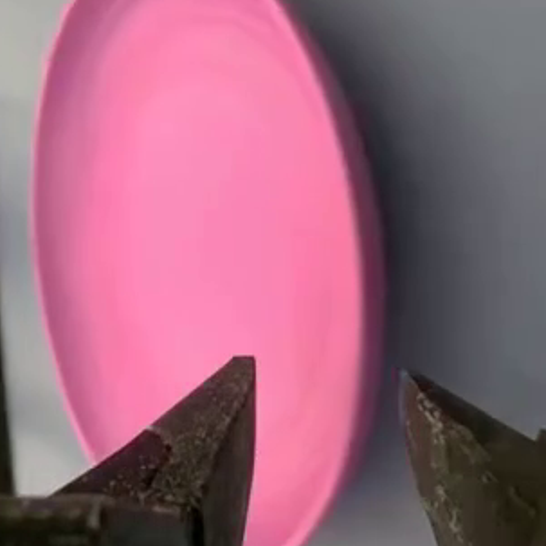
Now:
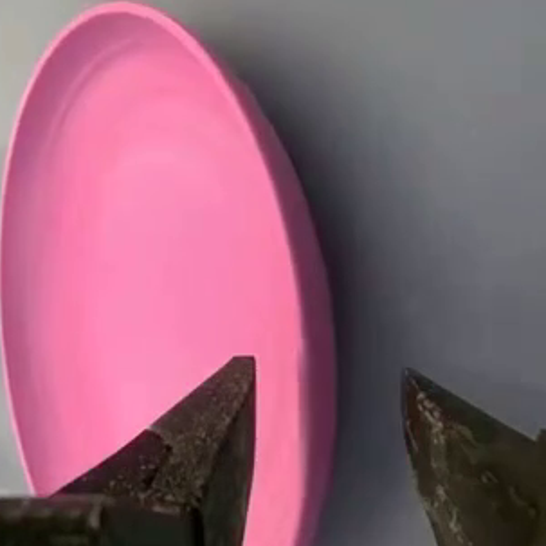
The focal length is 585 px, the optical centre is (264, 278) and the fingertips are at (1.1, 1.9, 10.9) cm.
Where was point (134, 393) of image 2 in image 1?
[177, 347]
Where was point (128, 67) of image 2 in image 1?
[162, 0]
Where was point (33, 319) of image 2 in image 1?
[69, 265]
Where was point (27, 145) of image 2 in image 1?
[61, 83]
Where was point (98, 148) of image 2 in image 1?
[131, 87]
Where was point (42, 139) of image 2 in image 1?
[75, 78]
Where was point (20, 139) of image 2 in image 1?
[51, 81]
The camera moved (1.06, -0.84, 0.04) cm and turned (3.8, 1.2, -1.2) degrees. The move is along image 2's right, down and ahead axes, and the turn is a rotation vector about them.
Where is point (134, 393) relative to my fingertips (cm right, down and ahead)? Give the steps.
In image 1: (177, 347)
Lens distortion: small
Without the rotation = (177, 347) rotated by (-3.8, -1.2, 1.2) degrees = (162, 385)
Parallax in x = 162 - 134 = 28 px
Pixels from centre = 162 - 264 = -102 px
Depth = (focal length · move right - pixels from centre · move ahead) / parallax = (585 · 1.06 - (-102) · 0.04) / 28 = (620.1 - (-4.08)) / 28 = 624.18 / 28 = 22.3 cm
Right of the camera = (x - centre x) · depth / focal length = (134 - 264) · 22.3 / 585 = -5.0 cm
Down from the camera = (y - centre y) · depth / focal length = (393 - 278) · 22.3 / 585 = 4.4 cm
From the fingertips = (right, down, depth) - fingertips = (-5.0, 4.4, 22.3) - (1.1, 1.9, 10.9) = (-6.1, 2.5, 11.4) cm
Between the fingers? no
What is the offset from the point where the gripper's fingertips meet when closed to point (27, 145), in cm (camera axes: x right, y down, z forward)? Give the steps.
In image 1: (61, 83)
Lens distortion: small
Without the rotation = (61, 83) rotated by (-3.8, -1.2, 1.2) degrees = (55, 120)
Parallax in x = 55 - 27 = 28 px
Pixels from centre = 55 - 264 = -209 px
Depth = (focal length · move right - pixels from centre · move ahead) / parallax = (585 · 1.06 - (-209) · 0.04) / 28 = (620.1 - (-8.36)) / 28 = 628.46 / 28 = 22.4 cm
Right of the camera = (x - centre x) · depth / focal length = (27 - 264) · 22.4 / 585 = -9.1 cm
Down from the camera = (y - centre y) · depth / focal length = (145 - 278) · 22.4 / 585 = -5.1 cm
From the fingertips = (right, down, depth) - fingertips = (-9.1, -5.1, 22.4) - (1.1, 1.9, 10.9) = (-10.2, -7.0, 11.5) cm
Between the fingers? no
